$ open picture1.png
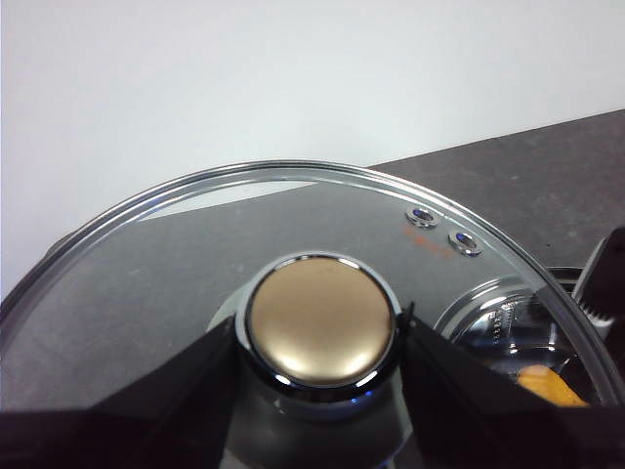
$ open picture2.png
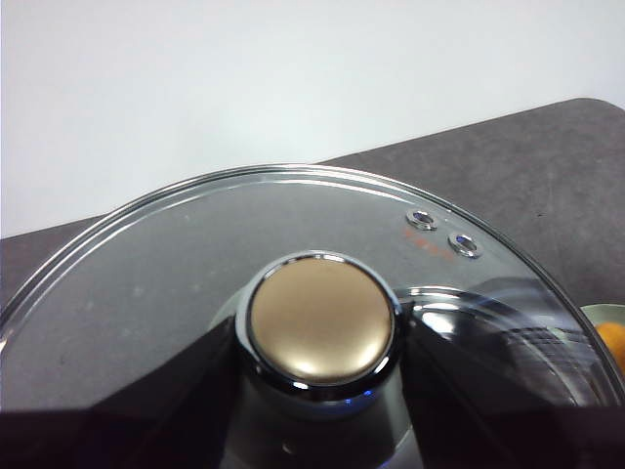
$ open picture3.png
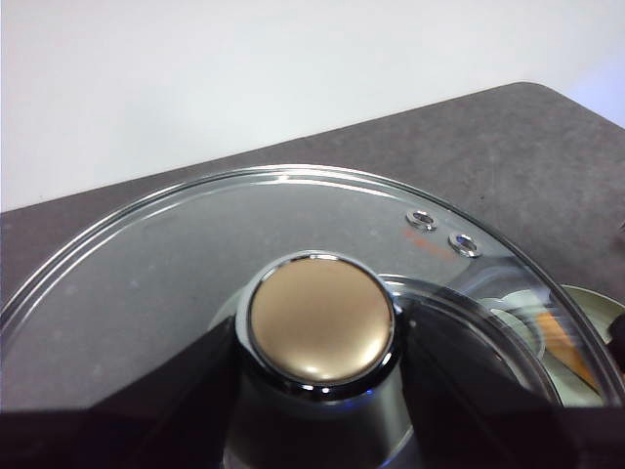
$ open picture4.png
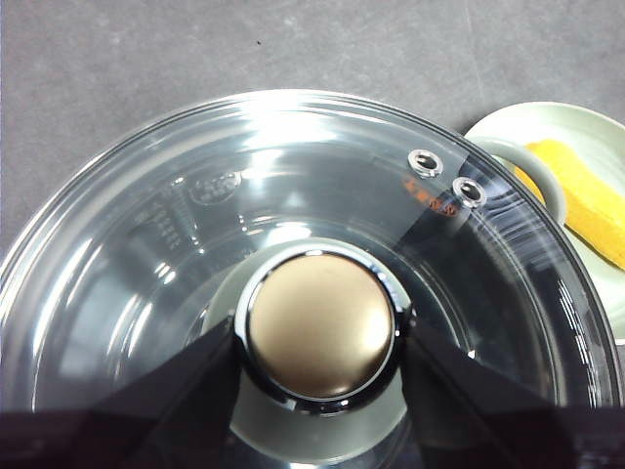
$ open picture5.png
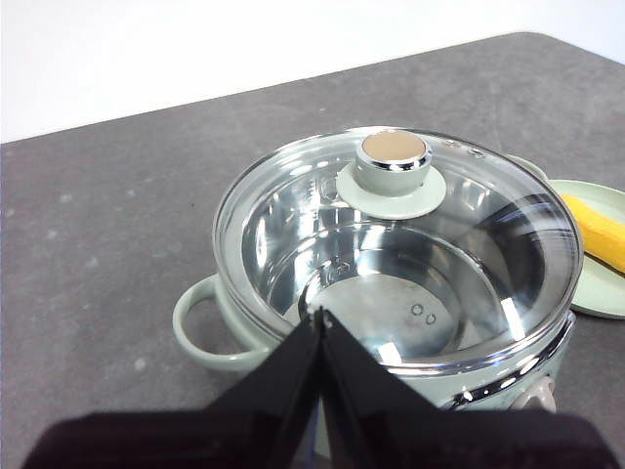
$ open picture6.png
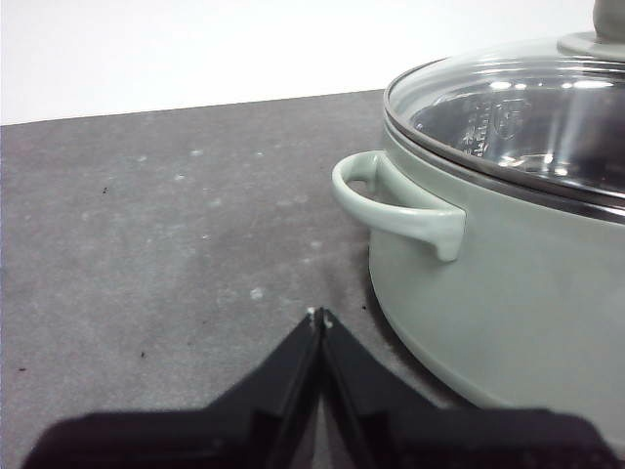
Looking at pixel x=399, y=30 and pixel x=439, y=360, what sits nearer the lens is pixel x=439, y=360.
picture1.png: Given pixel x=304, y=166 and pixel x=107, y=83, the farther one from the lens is pixel x=107, y=83.
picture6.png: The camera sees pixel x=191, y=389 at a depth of twenty-six centimetres.
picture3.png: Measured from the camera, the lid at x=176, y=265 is eighteen centimetres away.
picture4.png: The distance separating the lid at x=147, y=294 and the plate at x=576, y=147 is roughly thirty-eight centimetres.
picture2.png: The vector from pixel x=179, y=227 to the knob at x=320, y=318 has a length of ten centimetres.
